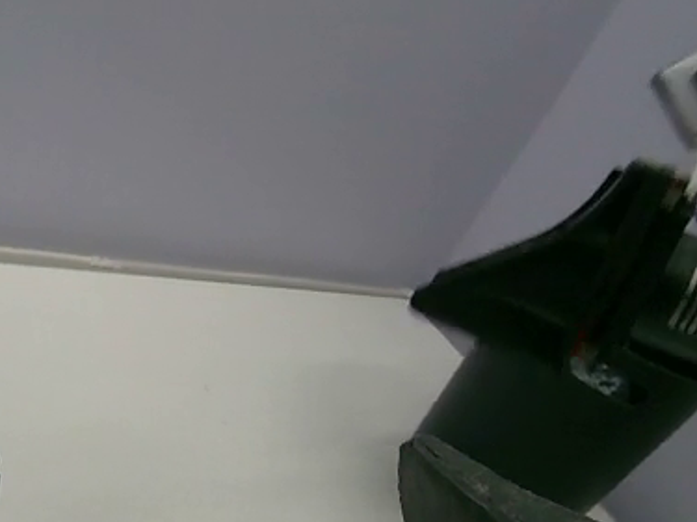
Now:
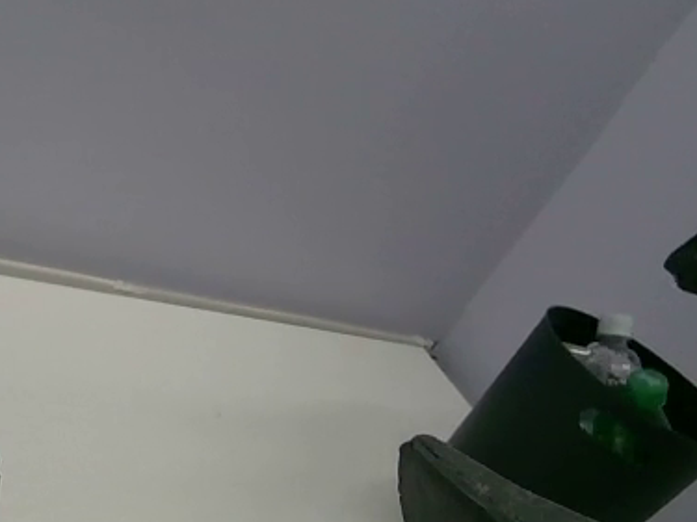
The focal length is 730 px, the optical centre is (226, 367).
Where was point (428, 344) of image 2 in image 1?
[413, 295]
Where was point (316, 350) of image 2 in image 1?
[301, 312]
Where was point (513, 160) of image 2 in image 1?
[489, 101]
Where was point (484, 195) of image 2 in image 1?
[461, 140]
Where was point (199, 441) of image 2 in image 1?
[187, 415]
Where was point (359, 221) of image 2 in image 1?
[335, 177]
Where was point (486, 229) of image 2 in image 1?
[465, 175]
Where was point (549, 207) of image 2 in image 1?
[528, 147]
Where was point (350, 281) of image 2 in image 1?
[330, 239]
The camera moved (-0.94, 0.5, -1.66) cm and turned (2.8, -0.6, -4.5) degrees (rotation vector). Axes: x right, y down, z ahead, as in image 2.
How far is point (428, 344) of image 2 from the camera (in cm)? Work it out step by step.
Same point in image 1: (413, 295)
Lens distortion: small
Corrected for the turn = (413, 295) rotated by (-2.8, 0.6, 4.5) degrees = (424, 346)
Parallax in x = 424 - 428 = -4 px, too small to triangulate
Depth ≈ 116.0 cm
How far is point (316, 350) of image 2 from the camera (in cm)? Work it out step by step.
Same point in image 1: (301, 312)
Lens distortion: small
Corrected for the turn = (301, 312) rotated by (-2.8, 0.6, 4.5) degrees = (311, 354)
Parallax in x = 311 - 316 = -5 px, too small to triangulate
Depth ≈ 96.7 cm
